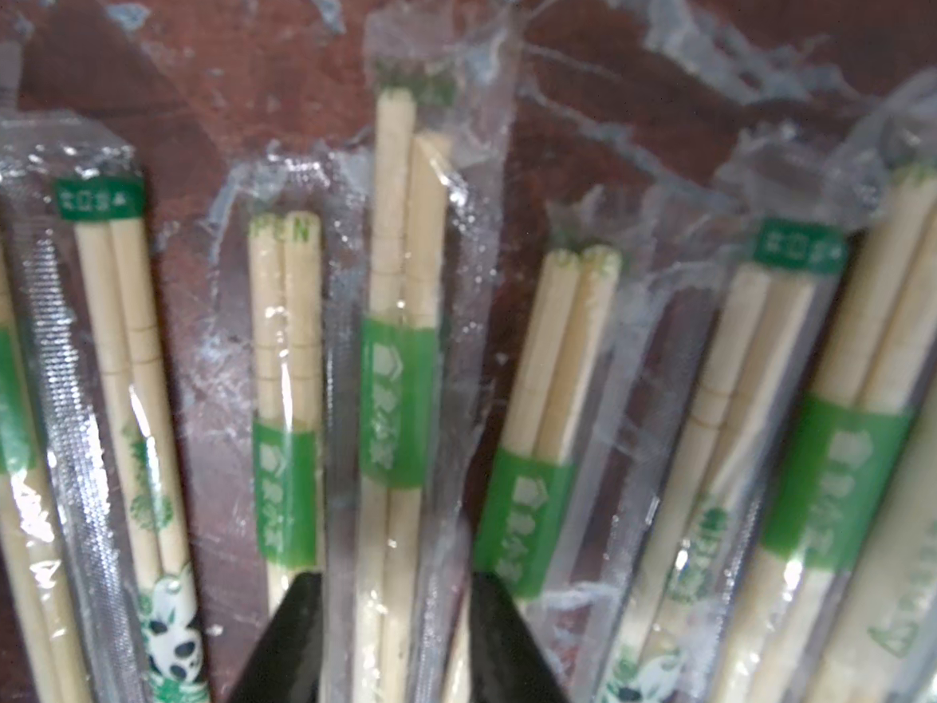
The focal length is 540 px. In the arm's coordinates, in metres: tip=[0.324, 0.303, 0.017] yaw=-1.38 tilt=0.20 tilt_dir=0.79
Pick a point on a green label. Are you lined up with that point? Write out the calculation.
Green label: pixel (842, 455)
Spot straight below the gripper: (398, 573)
Error right in the image ≈ 0.068 m
Error up in the image ≈ 0.031 m
Image right, in the arm's axes = (cos(yaw), sin(yaw)) = (cos(-1.38), sin(-1.38)) = (0.190, -0.982)
Image up, in the arm's axes = (-sin(yaw), cos(yaw)) = (0.982, 0.190)
Move = error right × image right + error up × image up = 0.068 × (0.190, -0.982) + 0.031 × (0.982, 0.190) = (0.043, -0.061) m
New position = tip + move = (0.324, 0.303) + (0.043, -0.061) = (0.367, 0.242) m
Length of the move = √(0.043² + (-0.061)²) = 0.075 m
Lined up (within 0.02 m)? 0.075 ≥ 0.02, so no
